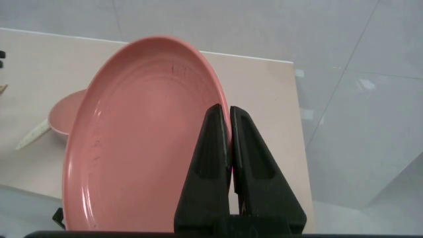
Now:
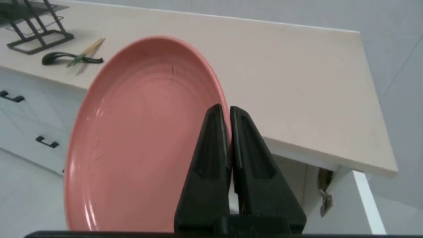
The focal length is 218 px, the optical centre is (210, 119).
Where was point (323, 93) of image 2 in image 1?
hidden
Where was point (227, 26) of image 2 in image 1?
hidden
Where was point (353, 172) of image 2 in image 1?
out of view
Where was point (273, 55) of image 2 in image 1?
hidden
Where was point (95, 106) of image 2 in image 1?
moved
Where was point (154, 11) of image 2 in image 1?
[76, 40]
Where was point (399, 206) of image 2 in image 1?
[345, 212]
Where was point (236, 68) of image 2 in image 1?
hidden
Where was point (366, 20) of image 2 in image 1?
[297, 51]
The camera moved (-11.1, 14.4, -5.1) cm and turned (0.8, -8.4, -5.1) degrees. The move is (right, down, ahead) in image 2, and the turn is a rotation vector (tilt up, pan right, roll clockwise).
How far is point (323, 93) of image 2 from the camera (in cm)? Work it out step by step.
Match in image 1: hidden, so can't triangulate
Depth ~ 47.3 cm
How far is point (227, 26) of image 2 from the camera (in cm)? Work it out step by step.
Match in image 1: hidden, so can't triangulate
Depth ~ 79.2 cm
